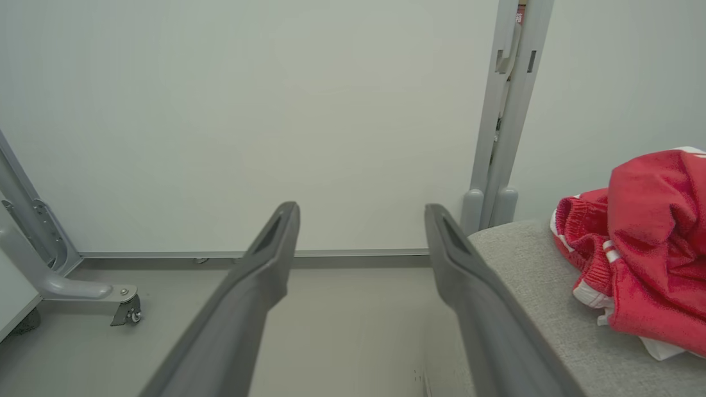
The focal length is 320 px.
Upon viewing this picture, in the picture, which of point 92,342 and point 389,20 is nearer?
point 389,20

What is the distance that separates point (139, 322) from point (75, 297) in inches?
5.71

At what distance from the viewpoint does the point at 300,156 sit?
2.107 feet

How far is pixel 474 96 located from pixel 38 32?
78.8 cm

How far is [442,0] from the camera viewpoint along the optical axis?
500 mm

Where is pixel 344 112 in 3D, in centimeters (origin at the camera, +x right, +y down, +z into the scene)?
(-1.5, -16.1, 59.5)

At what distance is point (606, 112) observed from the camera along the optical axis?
0.57 m

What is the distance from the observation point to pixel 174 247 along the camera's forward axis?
77.3cm

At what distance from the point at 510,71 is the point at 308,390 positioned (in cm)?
67.9

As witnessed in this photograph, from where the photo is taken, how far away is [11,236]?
603 mm

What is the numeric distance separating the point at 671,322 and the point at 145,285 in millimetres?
995

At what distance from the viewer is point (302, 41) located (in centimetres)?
53.6

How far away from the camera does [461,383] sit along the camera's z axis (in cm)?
29.4

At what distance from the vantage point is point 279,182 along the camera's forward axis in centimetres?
67.4

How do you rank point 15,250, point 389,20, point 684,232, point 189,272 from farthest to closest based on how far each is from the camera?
point 189,272 → point 15,250 → point 389,20 → point 684,232

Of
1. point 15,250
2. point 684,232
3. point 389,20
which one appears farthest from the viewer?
point 15,250

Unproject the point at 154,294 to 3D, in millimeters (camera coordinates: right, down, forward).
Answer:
(-512, 246, 785)

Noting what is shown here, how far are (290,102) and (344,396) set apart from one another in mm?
547

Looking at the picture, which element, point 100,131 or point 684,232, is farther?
point 100,131

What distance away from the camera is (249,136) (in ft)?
2.05

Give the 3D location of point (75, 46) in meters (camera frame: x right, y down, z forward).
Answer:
(-0.497, -0.273, 0.546)

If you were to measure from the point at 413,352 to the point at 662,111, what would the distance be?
0.66 m
